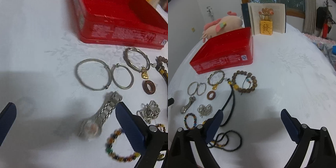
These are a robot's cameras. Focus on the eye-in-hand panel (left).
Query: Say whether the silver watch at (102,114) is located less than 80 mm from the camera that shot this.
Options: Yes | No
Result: No
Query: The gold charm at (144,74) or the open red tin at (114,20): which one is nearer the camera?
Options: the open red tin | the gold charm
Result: the open red tin
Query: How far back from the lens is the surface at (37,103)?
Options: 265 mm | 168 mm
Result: 168 mm
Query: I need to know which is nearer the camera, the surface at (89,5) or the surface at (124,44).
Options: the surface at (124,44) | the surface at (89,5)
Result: the surface at (124,44)
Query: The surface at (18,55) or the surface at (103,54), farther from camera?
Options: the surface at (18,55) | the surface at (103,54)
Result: the surface at (103,54)
